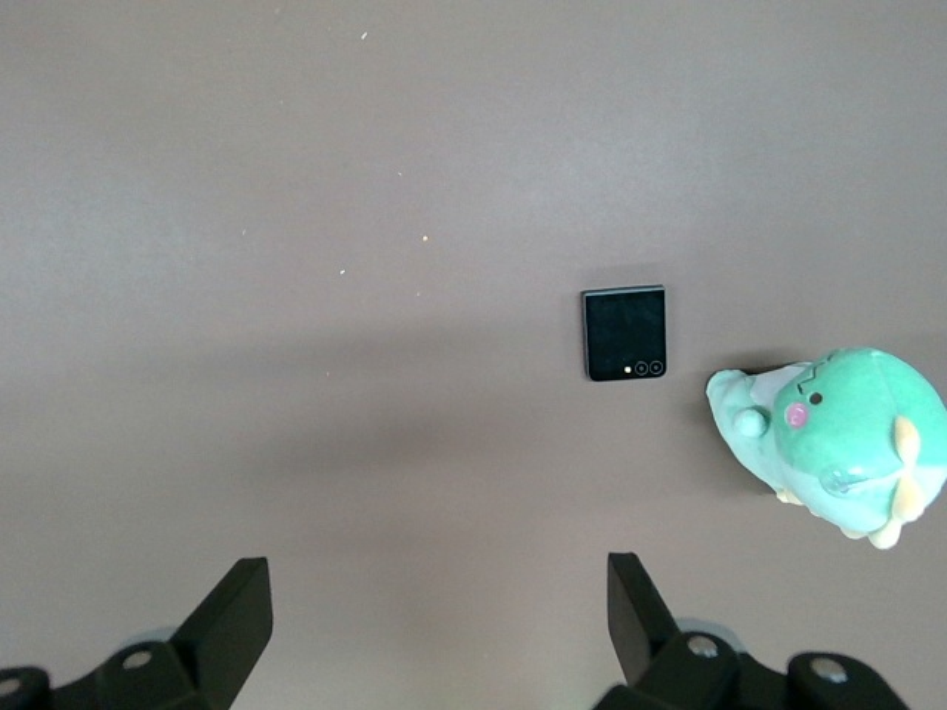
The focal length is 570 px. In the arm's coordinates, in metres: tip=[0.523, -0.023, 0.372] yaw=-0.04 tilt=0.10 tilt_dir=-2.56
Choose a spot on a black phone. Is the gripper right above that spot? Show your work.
Black phone: at (626, 343)
Spot straight below the gripper: (492, 351)
Offset right in the picture: about 0.121 m
Offset up in the picture: about 0.008 m
Picture right, in the arm's axes = (cos(yaw), sin(yaw)) = (cos(-0.04), sin(-0.04)) = (0.999, -0.040)
Picture up, in the arm's axes = (-sin(yaw), cos(yaw)) = (0.040, 0.999)
Move = offset right * picture right + offset up * picture up = 0.121 * (0.999, -0.040) + 0.008 * (0.040, 0.999) = (0.121, 0.003) m
New position = tip + move = (0.523, -0.023) + (0.121, 0.003) = (0.644, -0.020) m
Length of the move = sqrt(0.121^2 + 0.003^2) = 0.121 m
Lined up (within 0.02 m)? 0.121 >= 0.02, so no
